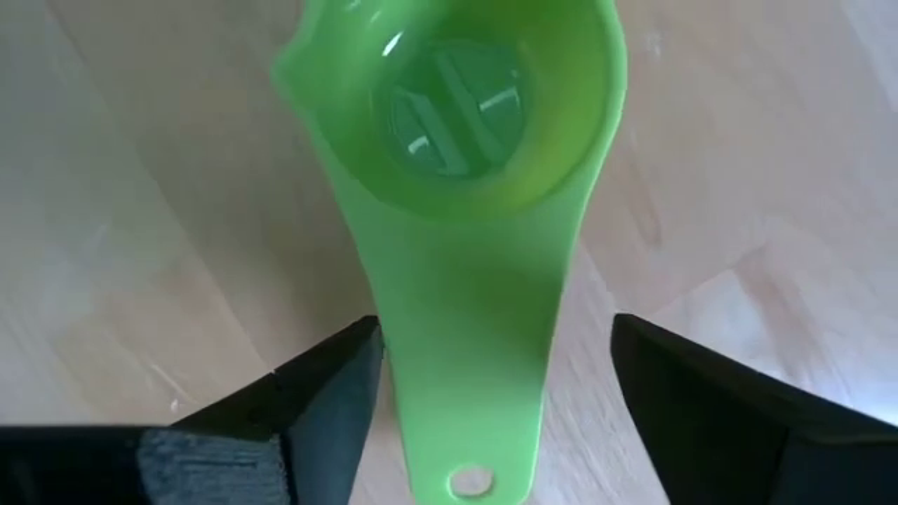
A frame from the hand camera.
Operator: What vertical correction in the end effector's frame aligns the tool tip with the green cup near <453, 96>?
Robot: You'd move 5.3 centimetres up.
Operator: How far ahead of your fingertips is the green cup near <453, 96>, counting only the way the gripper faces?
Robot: Estimated 1.4 centimetres.
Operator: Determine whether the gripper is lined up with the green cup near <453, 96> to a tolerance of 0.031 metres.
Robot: no
